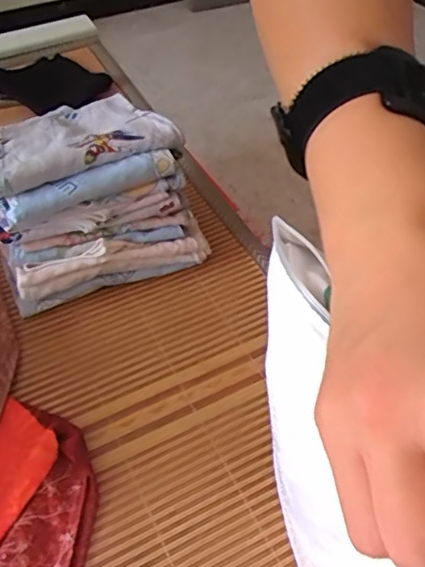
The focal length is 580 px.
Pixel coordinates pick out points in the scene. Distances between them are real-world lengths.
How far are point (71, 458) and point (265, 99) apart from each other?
1.618 meters

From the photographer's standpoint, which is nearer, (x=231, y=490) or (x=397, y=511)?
(x=397, y=511)

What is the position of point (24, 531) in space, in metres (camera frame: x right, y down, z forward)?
(-0.159, 0.210, 0.503)

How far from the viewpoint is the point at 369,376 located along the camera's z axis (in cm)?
17.0

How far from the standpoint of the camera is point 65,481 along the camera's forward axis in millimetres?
537

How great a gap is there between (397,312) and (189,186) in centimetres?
53.2

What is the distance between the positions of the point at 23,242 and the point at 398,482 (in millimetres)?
563

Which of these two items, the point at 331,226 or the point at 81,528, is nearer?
the point at 331,226

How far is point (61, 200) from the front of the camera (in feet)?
2.053

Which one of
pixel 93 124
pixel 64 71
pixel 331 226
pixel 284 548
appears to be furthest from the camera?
pixel 64 71

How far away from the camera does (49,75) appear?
1094 mm

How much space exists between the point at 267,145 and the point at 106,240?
1.079 m

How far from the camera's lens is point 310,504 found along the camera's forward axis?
0.276m

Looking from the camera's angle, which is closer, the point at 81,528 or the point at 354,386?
the point at 354,386

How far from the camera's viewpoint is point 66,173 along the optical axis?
2.056ft

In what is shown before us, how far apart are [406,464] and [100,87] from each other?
1002 millimetres

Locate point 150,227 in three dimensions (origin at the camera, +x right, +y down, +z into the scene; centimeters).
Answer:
(-7.4, -6.7, 69.6)

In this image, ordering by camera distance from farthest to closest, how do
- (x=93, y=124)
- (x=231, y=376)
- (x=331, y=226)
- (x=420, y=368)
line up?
(x=93, y=124) → (x=231, y=376) → (x=331, y=226) → (x=420, y=368)

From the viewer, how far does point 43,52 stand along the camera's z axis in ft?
3.757

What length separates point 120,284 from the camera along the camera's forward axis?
2.354 feet

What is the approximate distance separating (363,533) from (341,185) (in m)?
0.119

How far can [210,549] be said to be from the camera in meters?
0.505

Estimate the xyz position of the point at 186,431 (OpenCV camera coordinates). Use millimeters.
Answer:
(-25, 146, 578)
